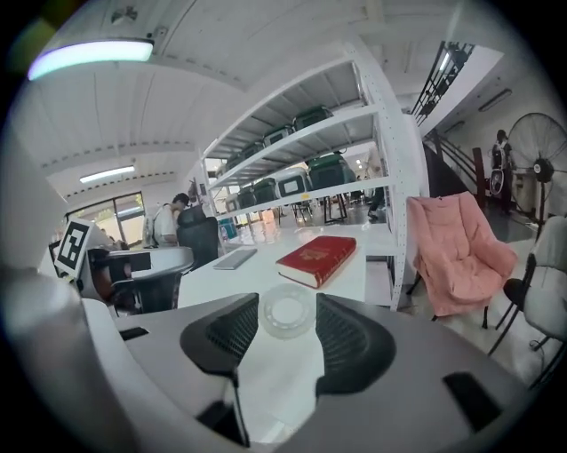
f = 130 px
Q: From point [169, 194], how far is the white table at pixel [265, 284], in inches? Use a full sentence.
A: The direct distance between point [169, 194] and the white table at pixel [265, 284] works out to 213 in.
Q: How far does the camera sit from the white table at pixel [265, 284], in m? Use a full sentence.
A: The camera is separated from the white table at pixel [265, 284] by 0.44 m.
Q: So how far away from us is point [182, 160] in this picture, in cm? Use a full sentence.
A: Measured from the camera, point [182, 160] is 318 cm away.
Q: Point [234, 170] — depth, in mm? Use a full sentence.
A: From where the picture was taken, point [234, 170] is about 1306 mm away.
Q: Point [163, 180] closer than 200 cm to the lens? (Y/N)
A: N
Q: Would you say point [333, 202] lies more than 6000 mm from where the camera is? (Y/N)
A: N
